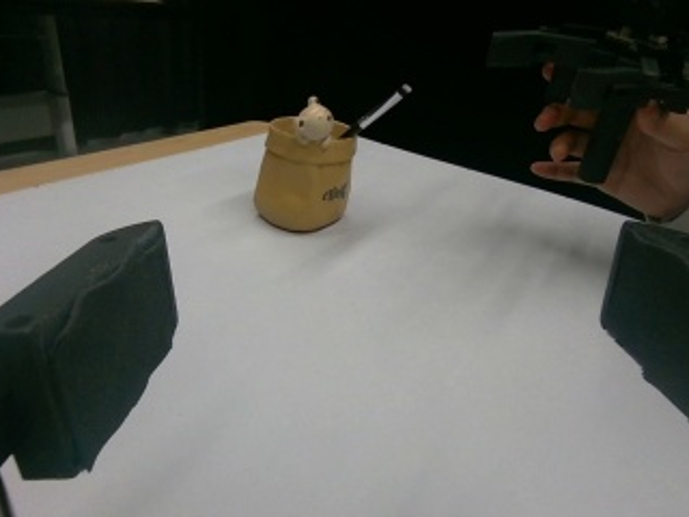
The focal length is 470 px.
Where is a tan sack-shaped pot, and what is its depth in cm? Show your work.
Pixel: (302, 188)
Edges: (261, 170), (349, 180)
Span in pixels = sqrt((349 - 261)^2 + (180 - 170)^2) = 89 px
Physical span: about 7.2 cm
Depth = focal length * physical span / span in pixels = 470 * 7.2 / 89 = 38.0 cm
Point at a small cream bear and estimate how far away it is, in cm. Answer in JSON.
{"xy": [315, 117], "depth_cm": 34.1}
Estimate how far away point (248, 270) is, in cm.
33.1
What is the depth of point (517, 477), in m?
0.212
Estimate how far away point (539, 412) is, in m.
0.250
